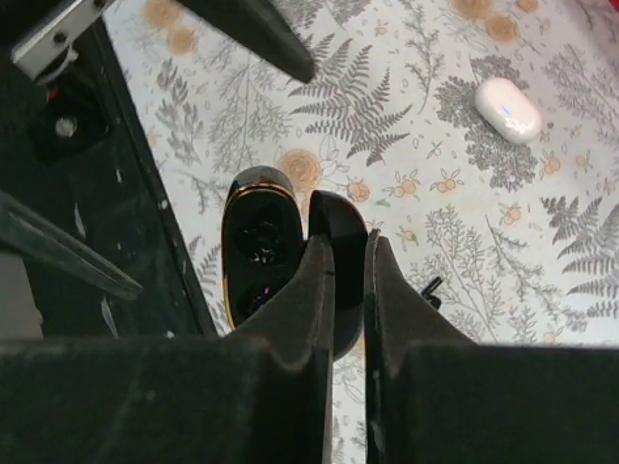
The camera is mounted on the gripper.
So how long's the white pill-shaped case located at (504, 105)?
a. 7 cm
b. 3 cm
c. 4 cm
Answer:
a
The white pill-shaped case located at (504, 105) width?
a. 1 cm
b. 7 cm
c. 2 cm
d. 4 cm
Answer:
d
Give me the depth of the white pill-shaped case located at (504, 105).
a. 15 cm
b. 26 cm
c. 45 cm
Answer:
c
